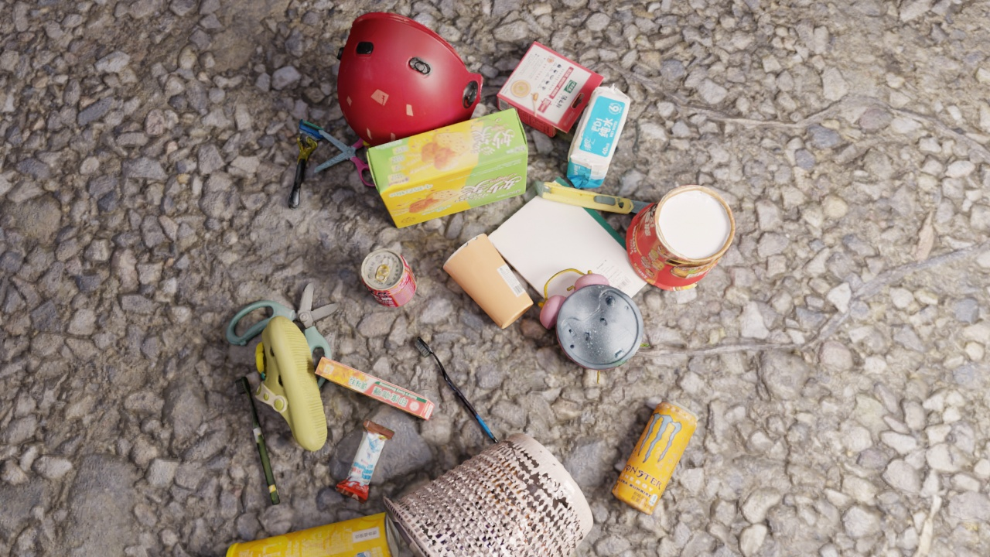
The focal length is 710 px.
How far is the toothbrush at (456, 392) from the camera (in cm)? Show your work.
Opposite edges: (416, 338), (497, 441)
Real span across the line of sight ≈ 18.5 cm
Span in pixels = √((497 - 416)² + (441 - 338)²) = 131 px
Distance from the camera = focal length · real span / span in pixels = 710 · 18.5 / 131 = 100.3 cm
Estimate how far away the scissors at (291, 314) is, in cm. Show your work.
Opposite edges: (225, 333), (331, 349)
Real span across the line of sight ≈ 15.4 cm
Span in pixels = √((331 - 225)² + (349 - 333)²) = 107 px
Distance from the camera = focal length · real span / span in pixels = 710 · 15.4 / 107 = 102.2 cm
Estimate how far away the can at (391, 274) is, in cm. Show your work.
Opposite edges: (388, 249), (388, 307)
Real span across the line of sight ≈ 8.1 cm
Span in pixels = 307 - 249 = 58 px
Distance from the camera = focal length · real span / span in pixels = 710 · 8.1 / 58 = 99.2 cm
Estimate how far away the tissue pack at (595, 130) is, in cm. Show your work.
Opposite edges: (615, 87), (578, 187)
Real span across the line of sight ≈ 15.8 cm
Span in pixels = √((615 - 578)² + (187 - 87)²) = 107 px
Distance from the camera = focal length · real span / span in pixels = 710 · 15.8 / 107 = 104.8 cm
